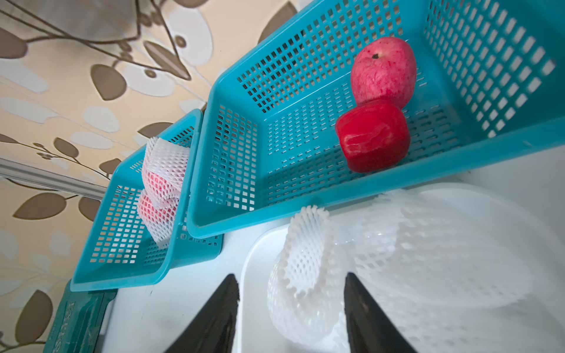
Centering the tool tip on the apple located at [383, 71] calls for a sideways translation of ten centimetres to the right.
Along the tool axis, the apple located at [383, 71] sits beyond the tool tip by seventeen centimetres.
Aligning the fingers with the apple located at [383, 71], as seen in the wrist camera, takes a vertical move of eight centimetres up.
